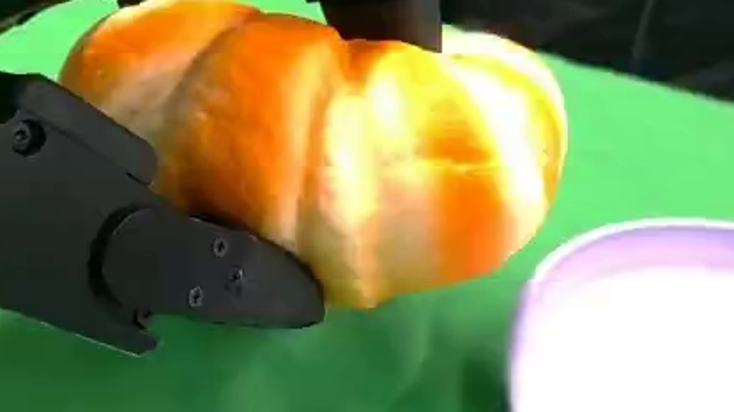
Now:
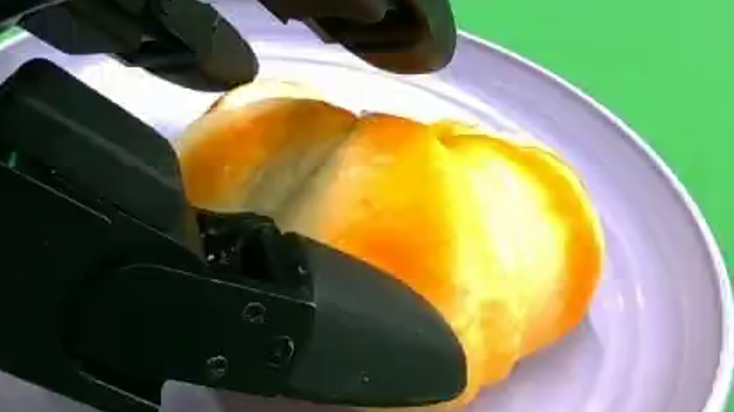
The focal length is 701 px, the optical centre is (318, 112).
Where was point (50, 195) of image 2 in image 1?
on the gripper
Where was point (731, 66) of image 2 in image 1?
out of view
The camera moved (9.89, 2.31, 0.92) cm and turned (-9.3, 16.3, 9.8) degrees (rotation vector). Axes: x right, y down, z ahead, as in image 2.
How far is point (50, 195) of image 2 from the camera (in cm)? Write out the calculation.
Same point in image 1: it moves with the camera, so can't triangulate
Depth by eye ≈ 8.1 cm
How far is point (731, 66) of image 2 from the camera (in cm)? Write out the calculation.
Same point in image 1: out of view, so can't triangulate
Depth by eye ≈ 33.8 cm
